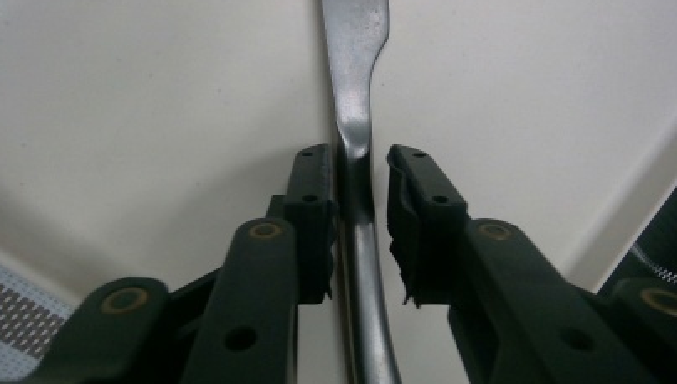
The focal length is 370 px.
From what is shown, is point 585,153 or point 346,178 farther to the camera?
point 585,153

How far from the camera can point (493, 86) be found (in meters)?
0.12

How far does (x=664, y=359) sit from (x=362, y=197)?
0.213 feet

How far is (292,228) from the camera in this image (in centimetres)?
6.6

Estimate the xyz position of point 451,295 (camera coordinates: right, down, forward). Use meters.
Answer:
(0.023, 0.021, 0.074)

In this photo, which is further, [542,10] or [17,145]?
[542,10]

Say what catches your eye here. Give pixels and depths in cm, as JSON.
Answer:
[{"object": "knife", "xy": [356, 118], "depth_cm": 10.3}]

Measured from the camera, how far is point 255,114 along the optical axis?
3.84 inches

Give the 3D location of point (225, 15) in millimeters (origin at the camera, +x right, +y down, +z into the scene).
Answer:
(-29, -44, 91)

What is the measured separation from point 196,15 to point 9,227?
0.06 metres

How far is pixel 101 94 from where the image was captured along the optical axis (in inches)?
3.31

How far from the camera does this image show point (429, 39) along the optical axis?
113mm

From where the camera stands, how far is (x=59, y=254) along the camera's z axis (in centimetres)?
8.2

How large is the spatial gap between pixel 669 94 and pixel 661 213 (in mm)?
53

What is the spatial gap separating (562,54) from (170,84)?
135 mm

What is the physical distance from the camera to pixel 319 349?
0.11 m

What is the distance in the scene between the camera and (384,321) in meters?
0.10
